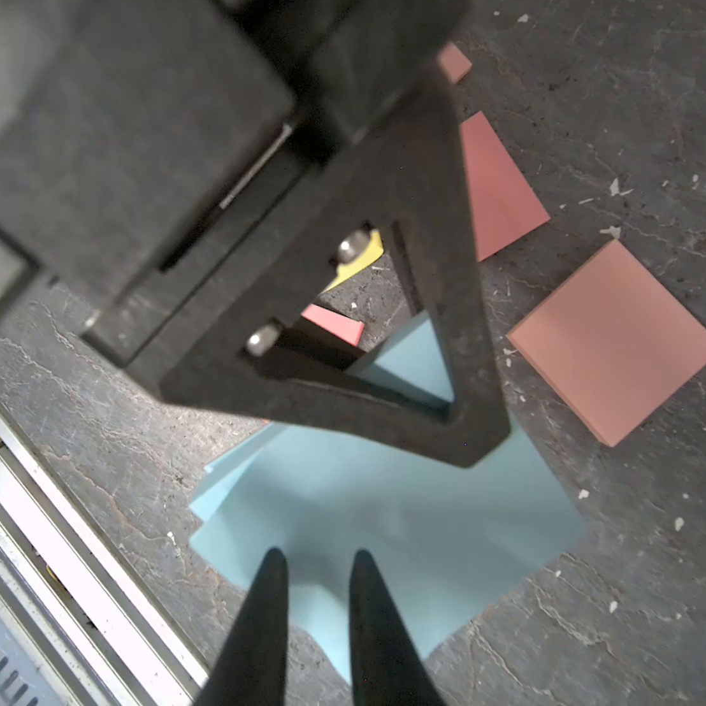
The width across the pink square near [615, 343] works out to 80mm.
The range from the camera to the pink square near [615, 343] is 242mm.
